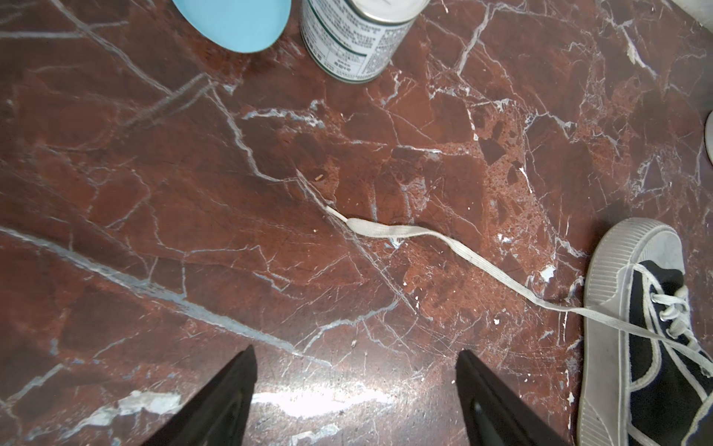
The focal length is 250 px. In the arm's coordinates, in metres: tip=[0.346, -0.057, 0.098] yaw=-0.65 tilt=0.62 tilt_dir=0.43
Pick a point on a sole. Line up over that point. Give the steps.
Sole: pixel (625, 246)
Where the gripper would land: (312, 307)
Error right in the picture ≈ 0.307 m
Error up in the picture ≈ 0.037 m
Picture right, in the arm's axes = (cos(yaw), sin(yaw)) = (cos(-0.65), sin(-0.65)) = (0.796, -0.605)
Picture up, in the arm's axes = (-sin(yaw), cos(yaw)) = (0.605, 0.796)
Move = error right × picture right + error up × picture up = 0.307 × (0.796, -0.605) + 0.037 × (0.605, 0.796) = (0.267, -0.156) m
Target = tip + move = (0.346, -0.057) + (0.267, -0.156) = (0.613, -0.213) m
Distance to move = √(0.267² + (-0.156)²) = 0.309 m
Lined up before the move (within 0.02 m)? 0.309 ≥ 0.02, so no
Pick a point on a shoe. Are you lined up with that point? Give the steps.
Shoe: pixel (647, 400)
Where the gripper would land: (312, 307)
Error right in the picture ≈ 0.273 m
Error up in the picture ≈ -0.083 m
Picture right, in the arm's axes = (cos(yaw), sin(yaw)) = (cos(-0.65), sin(-0.65)) = (0.796, -0.605)
Picture up, in the arm's axes = (-sin(yaw), cos(yaw)) = (0.605, 0.796)
Move = error right × picture right + error up × picture up = 0.273 × (0.796, -0.605) + (-0.083) × (0.605, 0.796) = (0.167, -0.231) m
Target = tip + move = (0.346, -0.057) + (0.167, -0.231) = (0.513, -0.288) m
Distance to move = √(0.167² + (-0.231)²) = 0.285 m
Lined up (within 0.02 m)? 0.285 ≥ 0.02, so no
